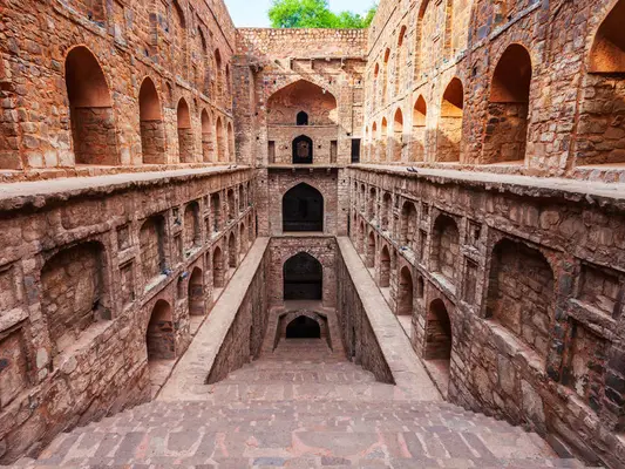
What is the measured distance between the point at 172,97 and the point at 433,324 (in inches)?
297

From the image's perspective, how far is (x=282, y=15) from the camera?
25.7 metres

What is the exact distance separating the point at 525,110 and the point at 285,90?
46.3 ft

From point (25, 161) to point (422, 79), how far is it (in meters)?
8.19

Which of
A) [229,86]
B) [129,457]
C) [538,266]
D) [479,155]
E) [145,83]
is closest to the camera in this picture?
[129,457]

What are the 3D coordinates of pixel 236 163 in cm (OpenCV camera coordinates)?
(-323, -300, 1650)

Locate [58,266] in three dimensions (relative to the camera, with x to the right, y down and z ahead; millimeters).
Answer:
(-2739, 347, 4137)

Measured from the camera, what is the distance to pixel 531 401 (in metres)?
4.01

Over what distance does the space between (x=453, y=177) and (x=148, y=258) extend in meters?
4.88

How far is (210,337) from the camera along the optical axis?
26.3 feet

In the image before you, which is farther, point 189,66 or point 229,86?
point 229,86

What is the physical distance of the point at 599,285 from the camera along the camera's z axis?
3230 mm

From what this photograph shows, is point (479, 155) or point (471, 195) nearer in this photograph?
point (471, 195)

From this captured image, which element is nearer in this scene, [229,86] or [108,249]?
[108,249]

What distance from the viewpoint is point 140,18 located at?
7.51 m

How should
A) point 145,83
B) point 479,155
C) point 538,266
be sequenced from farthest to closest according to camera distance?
point 145,83
point 479,155
point 538,266

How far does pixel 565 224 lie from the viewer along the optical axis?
11.5 ft

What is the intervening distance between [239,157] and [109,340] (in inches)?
525

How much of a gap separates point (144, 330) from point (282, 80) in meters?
14.0

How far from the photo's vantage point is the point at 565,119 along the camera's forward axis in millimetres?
4507

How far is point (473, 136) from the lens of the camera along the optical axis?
6.76m

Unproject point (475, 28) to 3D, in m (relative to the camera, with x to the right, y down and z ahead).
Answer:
(2.70, -3.41, 6.59)

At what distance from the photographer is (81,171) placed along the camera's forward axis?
214 inches
